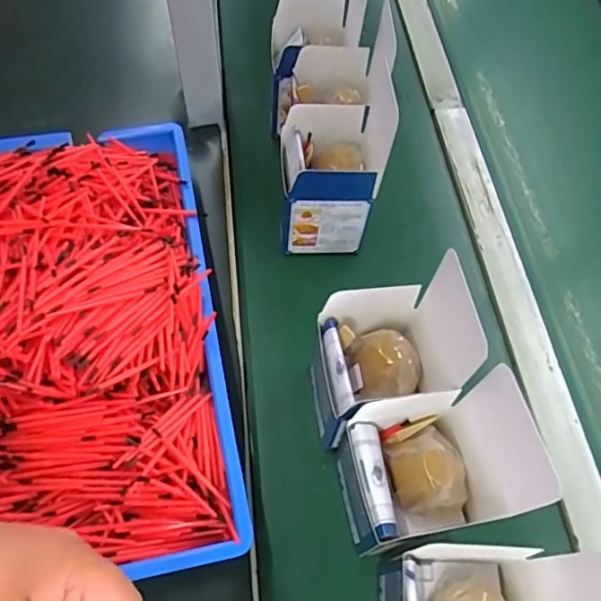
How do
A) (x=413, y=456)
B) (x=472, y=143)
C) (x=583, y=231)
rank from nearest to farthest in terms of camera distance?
(x=413, y=456) < (x=472, y=143) < (x=583, y=231)

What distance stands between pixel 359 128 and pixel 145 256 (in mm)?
236

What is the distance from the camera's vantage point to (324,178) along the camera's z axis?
0.474 meters

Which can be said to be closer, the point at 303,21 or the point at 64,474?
the point at 64,474

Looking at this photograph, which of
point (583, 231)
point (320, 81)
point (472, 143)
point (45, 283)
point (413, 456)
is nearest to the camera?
point (413, 456)

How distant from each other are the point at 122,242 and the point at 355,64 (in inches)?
11.77

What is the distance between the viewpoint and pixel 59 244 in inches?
17.99

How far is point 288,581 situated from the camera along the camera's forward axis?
1.390 ft

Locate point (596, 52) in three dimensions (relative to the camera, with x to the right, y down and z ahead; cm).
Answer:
(39.8, -33.3, 73.7)

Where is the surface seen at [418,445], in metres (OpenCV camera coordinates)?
(0.086, 0.105, 0.399)

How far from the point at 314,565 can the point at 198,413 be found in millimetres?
148

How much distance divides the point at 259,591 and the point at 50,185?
0.390 m

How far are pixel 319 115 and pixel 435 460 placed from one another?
32.5cm

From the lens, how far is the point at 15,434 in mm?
413

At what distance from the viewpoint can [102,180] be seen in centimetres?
52.3

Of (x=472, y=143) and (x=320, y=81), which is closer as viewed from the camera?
(x=320, y=81)

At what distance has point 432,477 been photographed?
1.228 feet

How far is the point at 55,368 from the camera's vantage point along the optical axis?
413 millimetres

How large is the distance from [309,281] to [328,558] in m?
0.270

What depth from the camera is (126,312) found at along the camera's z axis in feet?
1.404

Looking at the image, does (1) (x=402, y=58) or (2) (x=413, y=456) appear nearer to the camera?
(2) (x=413, y=456)

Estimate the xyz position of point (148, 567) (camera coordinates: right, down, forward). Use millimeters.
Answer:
(-105, 184, 378)

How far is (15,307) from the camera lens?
42.3cm
